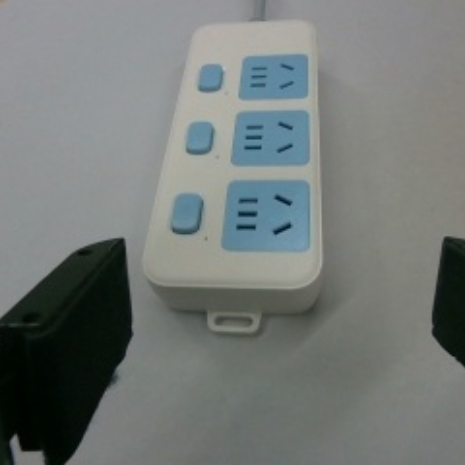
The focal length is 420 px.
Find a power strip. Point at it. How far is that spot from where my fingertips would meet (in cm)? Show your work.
Where the fingertips would meet: at (285, 260), depth ≈ 11.4 cm
Power strip: at (247, 163), depth ≈ 19.0 cm
Forward = object depth - fingertip depth = 19.0 - 11.4 = 7.6 cm
Right of the fingertips ≈ -1.1 cm
Down from the fingertips ≈ -3.9 cm
Straight-line distance = √(forward² + right² + down²) = √(7.6² + (-1.1)² + (-3.9)²) = 8.6 cm
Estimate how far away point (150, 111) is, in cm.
25.7
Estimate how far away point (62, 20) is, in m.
0.32
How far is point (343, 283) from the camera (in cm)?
18.5
